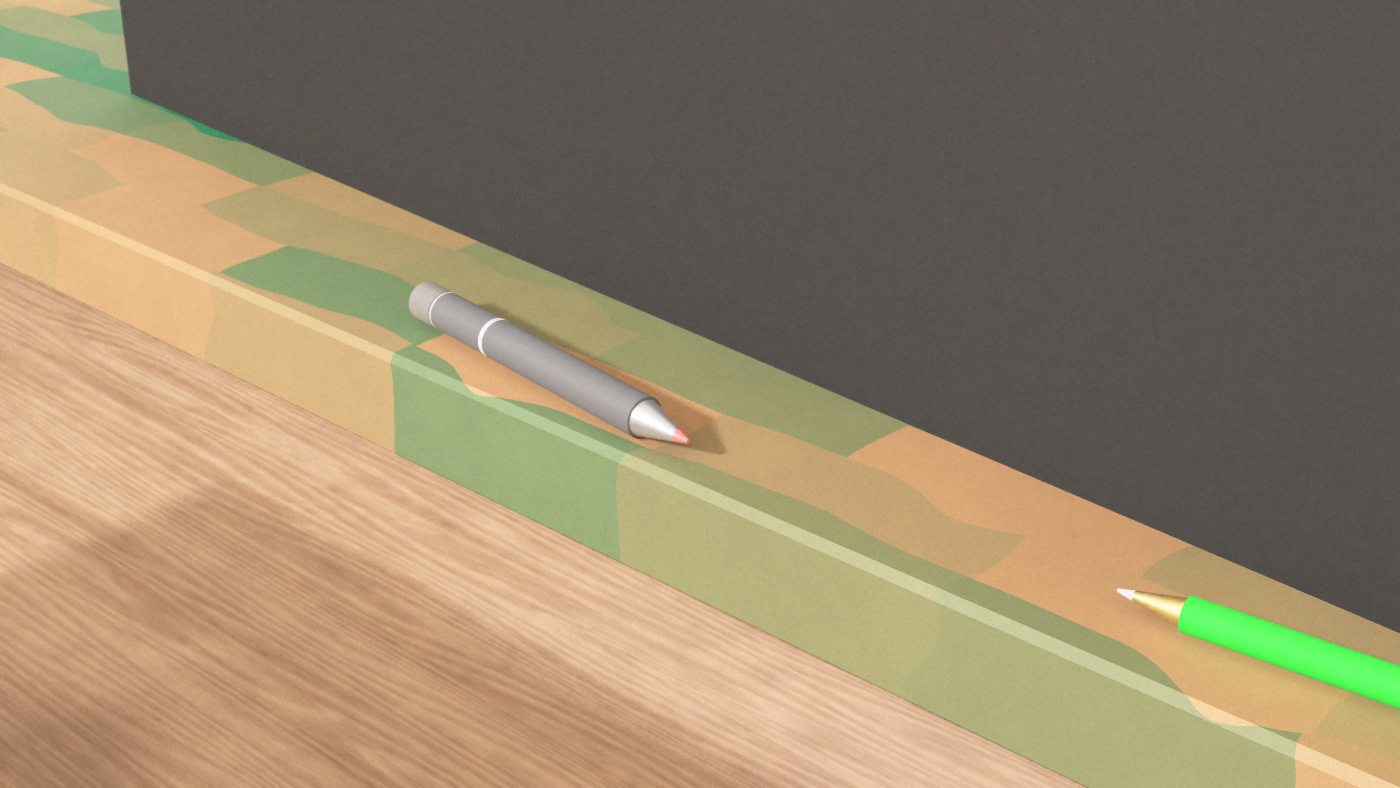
[request] From the pen @ [544, 364], how far is pixel [321, 670]?
A) 2655 mm
B) 4906 mm
C) 9063 mm
D) 1437 mm
[reply] D) 1437 mm
[request] distance pixel [631, 303] and pixel [749, 322]
A) 98 mm
B) 46 mm
[reply] B) 46 mm
[request] Of the two, pixel [749, 322] and pixel [109, 557], which one is farther back?
A) pixel [109, 557]
B) pixel [749, 322]
[reply] A) pixel [109, 557]
[request] From the camera, how far is the pen @ [544, 364]?
A) 153 mm
B) 90 mm
C) 260 mm
D) 441 mm
[reply] D) 441 mm
[request] Which lies at a shorter distance from the camera: pixel [321, 670] or pixel [1359, 598]?
A) pixel [1359, 598]
B) pixel [321, 670]
[reply] A) pixel [1359, 598]
[request] What's the distance from my viewpoint to pixel [1262, 627]?
A) 341 mm
B) 1783 mm
C) 1027 mm
D) 592 mm
[reply] A) 341 mm
